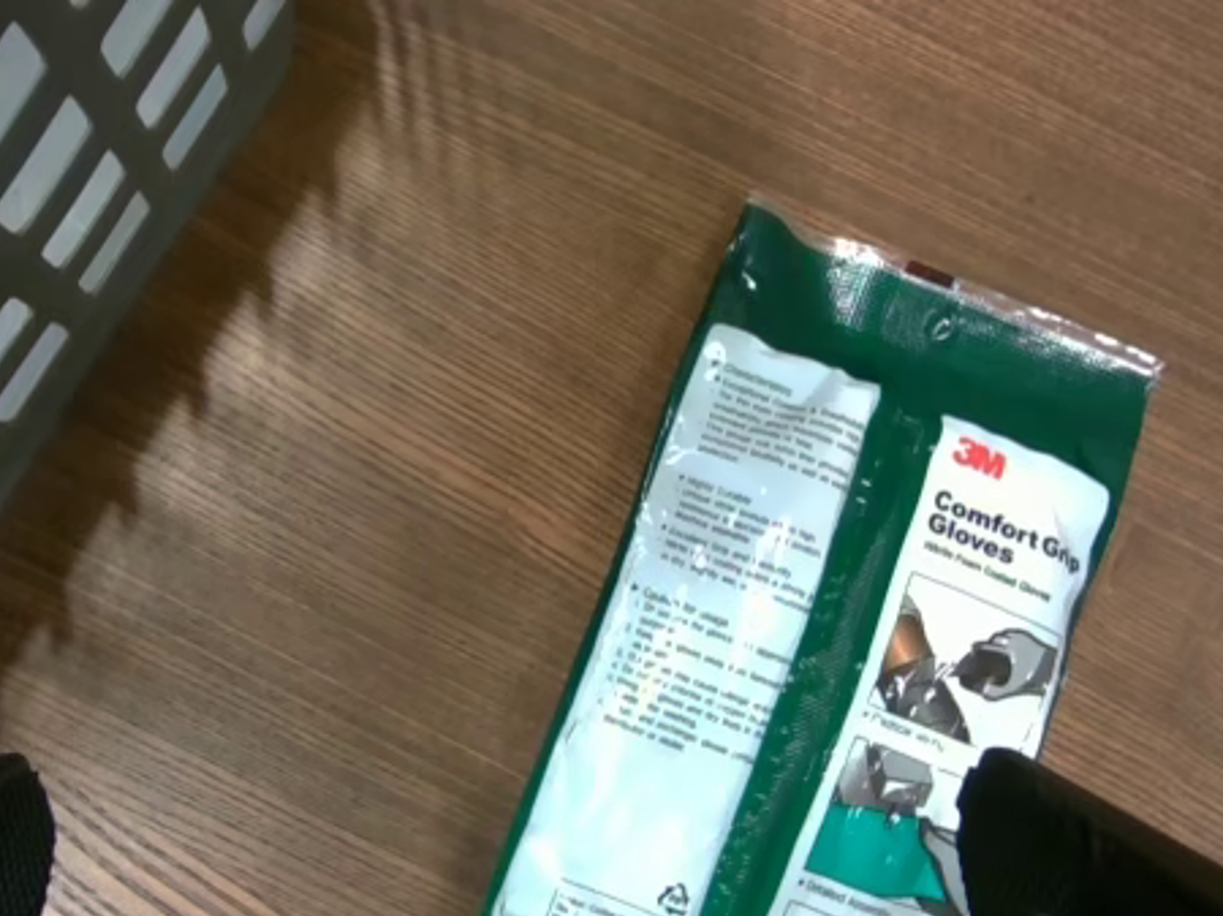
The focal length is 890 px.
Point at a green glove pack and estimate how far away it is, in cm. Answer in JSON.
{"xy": [868, 534], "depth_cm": 24.2}
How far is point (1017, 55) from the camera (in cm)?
27.9
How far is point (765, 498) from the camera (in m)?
0.243
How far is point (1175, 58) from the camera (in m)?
0.281
